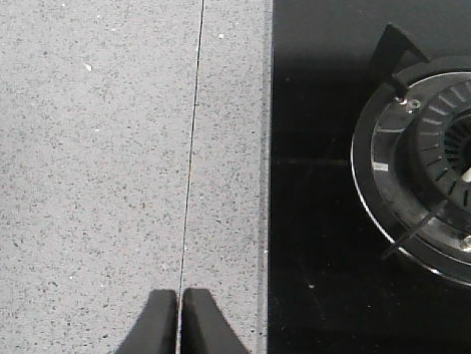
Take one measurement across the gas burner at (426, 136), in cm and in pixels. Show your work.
Physical span ≈ 14.2 cm
Edge pixels: (426, 54), (426, 267)
Span in pixels = 267 − 54 = 213 px
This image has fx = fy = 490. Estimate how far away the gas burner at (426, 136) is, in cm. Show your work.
Distance = focal length × physical span / span in pixels = 490 × 14.2 / 213 = 32.7 cm
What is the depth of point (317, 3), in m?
0.43
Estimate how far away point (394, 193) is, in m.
0.34
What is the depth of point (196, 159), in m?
0.38
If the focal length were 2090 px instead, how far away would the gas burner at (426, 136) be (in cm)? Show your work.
Distance = focal length × physical span / span in pixels = 2090 × 14.2 / 213 = 139.3 cm
